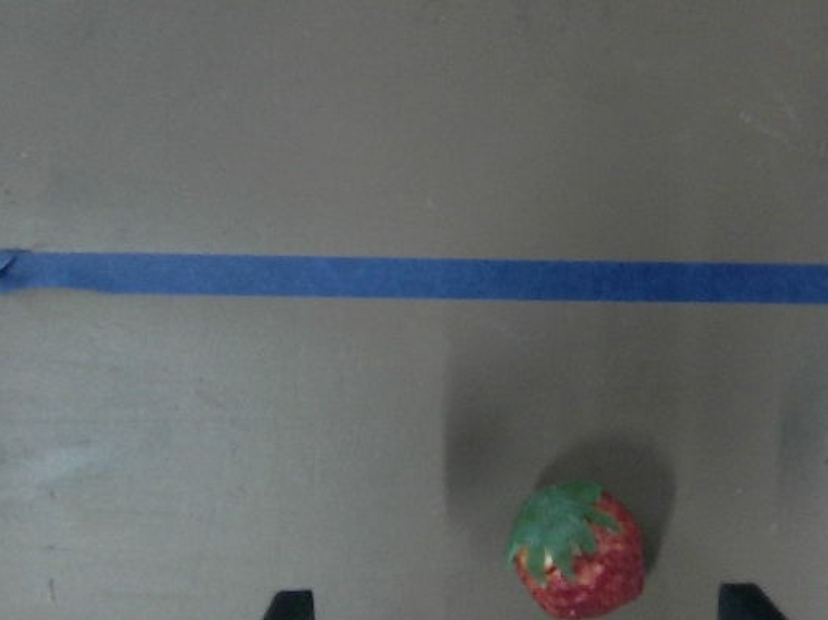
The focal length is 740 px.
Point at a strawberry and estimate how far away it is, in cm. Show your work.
Position in the image: (576, 541)
Endpoints: (536, 491), (618, 607)
Size in the image = sqrt((618 - 536)**2 + (607 - 491)**2) = 142 px
True size ~ 3.1 cm
Depth = focal length * true size / size in the image = 740 * 3.1 / 142 = 16.2 cm
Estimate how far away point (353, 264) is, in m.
0.180
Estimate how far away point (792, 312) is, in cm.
18.3
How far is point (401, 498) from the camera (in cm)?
19.0
